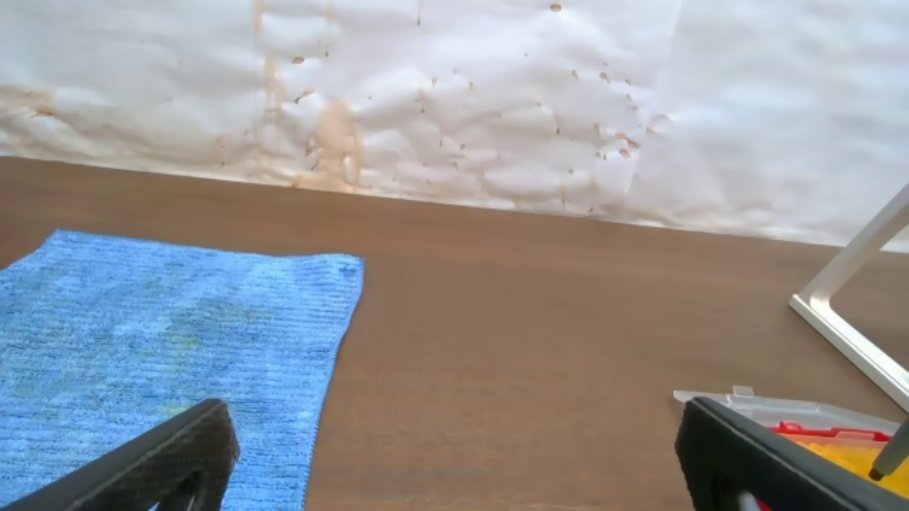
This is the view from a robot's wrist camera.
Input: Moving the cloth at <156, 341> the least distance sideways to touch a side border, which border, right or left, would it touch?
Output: left
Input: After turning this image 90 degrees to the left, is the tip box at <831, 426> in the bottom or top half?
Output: top
